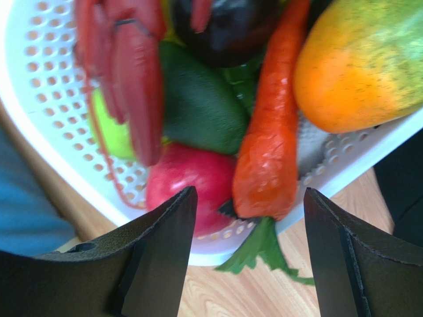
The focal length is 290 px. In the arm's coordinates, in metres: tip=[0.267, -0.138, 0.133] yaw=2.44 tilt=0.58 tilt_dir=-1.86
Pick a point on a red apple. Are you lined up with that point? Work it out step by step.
Red apple: at (206, 176)
Going straight down, the gripper lands at: (258, 186)
Error right in the picture ≈ -0.042 m
Error up in the picture ≈ -0.008 m (as if seen from straight overhead; perspective puts the point's pixel above the landing spot)
Picture right, in the arm's axes = (cos(yaw), sin(yaw)) = (cos(2.44), sin(2.44)) = (-0.764, 0.645)
Picture up, in the arm's axes = (-sin(yaw), cos(yaw)) = (-0.645, -0.764)
Move = error right × picture right + error up × picture up = -0.042 × (-0.764, 0.645) + (-0.008) × (-0.645, -0.764) = (0.037, -0.021) m
New position = tip + move = (0.267, -0.138) + (0.037, -0.021) = (0.304, -0.159) m
Length of the move = √(0.037² + (-0.021)²) = 0.043 m
Lined up (within 0.02 m)? 0.043 ≥ 0.02, so no
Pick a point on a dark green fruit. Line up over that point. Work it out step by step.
Dark green fruit: at (202, 106)
Going straight down, the gripper lands at: (258, 186)
Error right in the picture ≈ -0.040 m
Error up in the picture ≈ 0.041 m
Picture right, in the arm's axes = (cos(yaw), sin(yaw)) = (cos(2.44), sin(2.44)) = (-0.764, 0.645)
Picture up, in the arm's axes = (-sin(yaw), cos(yaw)) = (-0.645, -0.764)
Move = error right × picture right + error up × picture up = -0.040 × (-0.764, 0.645) + 0.041 × (-0.645, -0.764) = (0.004, -0.057) m
New position = tip + move = (0.267, -0.138) + (0.004, -0.057) = (0.271, -0.195) m
Length of the move = √(0.004² + (-0.057)²) = 0.057 m
Already lined up (within 0.02 m)? 0.057 ≥ 0.02, so no
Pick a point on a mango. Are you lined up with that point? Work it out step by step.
Mango: at (404, 53)
Going straight down, the gripper lands at: (258, 186)
Error right in the picture ≈ 0.061 m
Error up in the picture ≈ 0.071 m
Picture right, in the arm's axes = (cos(yaw), sin(yaw)) = (cos(2.44), sin(2.44)) = (-0.764, 0.645)
Picture up, in the arm's axes = (-sin(yaw), cos(yaw)) = (-0.645, -0.764)
Move = error right × picture right + error up × picture up = 0.061 × (-0.764, 0.645) + 0.071 × (-0.645, -0.764) = (-0.092, -0.015) m
New position = tip + move = (0.267, -0.138) + (-0.092, -0.015) = (0.175, -0.153) m
Length of the move = √((-0.092)² + (-0.015)²) = 0.093 m
Lined up (within 0.02 m)? 0.093 ≥ 0.02, so no
